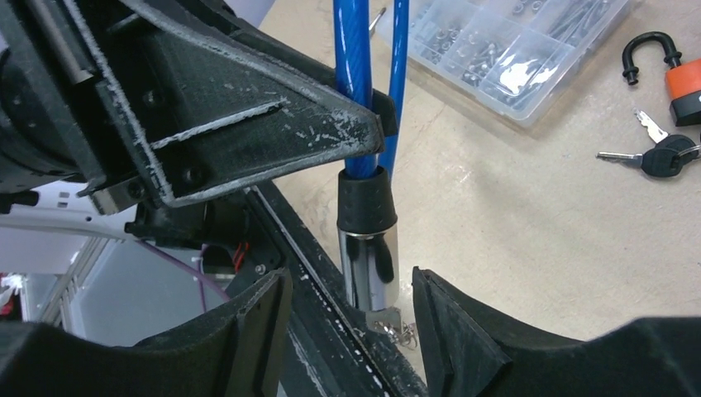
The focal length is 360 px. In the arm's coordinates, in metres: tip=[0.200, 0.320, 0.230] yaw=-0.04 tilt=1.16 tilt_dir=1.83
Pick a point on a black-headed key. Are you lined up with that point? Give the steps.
Black-headed key: pixel (658, 161)
Spot straight below the gripper: (352, 267)
Error right in the image ≈ 0.133 m
Error up in the image ≈ 0.082 m
Image right, in the arm's axes = (cos(yaw), sin(yaw)) = (cos(-0.04), sin(-0.04)) = (0.999, -0.040)
Image up, in the arm's axes = (-sin(yaw), cos(yaw)) = (0.040, 0.999)
Move = error right × image right + error up × image up = 0.133 × (0.999, -0.040) + 0.082 × (0.040, 0.999) = (0.136, 0.077) m
Goal = tip + move = (0.200, 0.320) + (0.136, 0.077) = (0.336, 0.397) m
Distance to move = √(0.136² + 0.077²) = 0.156 m
Lined up (within 0.02 m)? 0.156 ≥ 0.02, so no
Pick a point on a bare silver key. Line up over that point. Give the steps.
Bare silver key: pixel (658, 134)
Spot straight below the gripper: (352, 267)
Error right in the image ≈ 0.138 m
Error up in the image ≈ 0.107 m
Image right, in the arm's axes = (cos(yaw), sin(yaw)) = (cos(-0.04), sin(-0.04)) = (0.999, -0.040)
Image up, in the arm's axes = (-sin(yaw), cos(yaw)) = (0.040, 0.999)
Move = error right × image right + error up × image up = 0.138 × (0.999, -0.040) + 0.107 × (0.040, 0.999) = (0.142, 0.101) m
Goal = tip + move = (0.200, 0.320) + (0.142, 0.101) = (0.342, 0.421) m
Distance to move = √(0.142² + 0.101²) = 0.174 m
Already lined up (within 0.02 m)? 0.174 ≥ 0.02, so no
